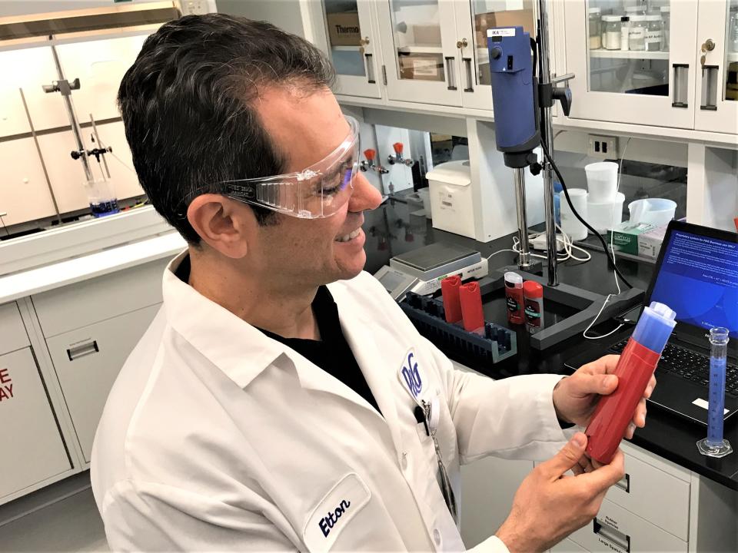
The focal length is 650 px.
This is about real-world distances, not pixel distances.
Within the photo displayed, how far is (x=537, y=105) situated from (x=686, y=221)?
51 centimetres

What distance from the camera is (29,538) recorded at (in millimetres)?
2748

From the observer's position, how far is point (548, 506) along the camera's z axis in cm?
94

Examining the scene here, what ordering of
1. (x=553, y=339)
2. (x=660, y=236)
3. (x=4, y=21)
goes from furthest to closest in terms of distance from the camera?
1. (x=4, y=21)
2. (x=660, y=236)
3. (x=553, y=339)

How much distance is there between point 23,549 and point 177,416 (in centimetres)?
235

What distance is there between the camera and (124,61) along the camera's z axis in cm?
295

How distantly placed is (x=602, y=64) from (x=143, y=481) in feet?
5.32

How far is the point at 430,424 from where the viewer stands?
115cm

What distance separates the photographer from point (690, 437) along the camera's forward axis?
134cm

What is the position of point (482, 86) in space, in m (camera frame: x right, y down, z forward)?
(0.38, -0.64, 2.20)

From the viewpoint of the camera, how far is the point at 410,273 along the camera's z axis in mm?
2176

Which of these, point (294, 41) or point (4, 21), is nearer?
point (294, 41)

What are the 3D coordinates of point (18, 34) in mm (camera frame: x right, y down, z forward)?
(-1419, -983, 2646)

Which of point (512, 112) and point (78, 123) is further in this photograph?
point (78, 123)

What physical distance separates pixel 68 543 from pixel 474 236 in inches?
81.5

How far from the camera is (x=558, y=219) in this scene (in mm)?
2422

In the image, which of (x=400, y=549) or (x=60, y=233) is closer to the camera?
(x=400, y=549)

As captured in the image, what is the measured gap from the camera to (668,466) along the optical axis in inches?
54.5

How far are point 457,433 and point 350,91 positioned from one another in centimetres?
195

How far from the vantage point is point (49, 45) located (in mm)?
2732

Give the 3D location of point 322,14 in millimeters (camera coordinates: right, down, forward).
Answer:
(-209, -1177, 2930)

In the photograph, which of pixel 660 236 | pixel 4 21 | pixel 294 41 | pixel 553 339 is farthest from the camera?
pixel 4 21

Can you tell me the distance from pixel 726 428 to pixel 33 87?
2.81 m
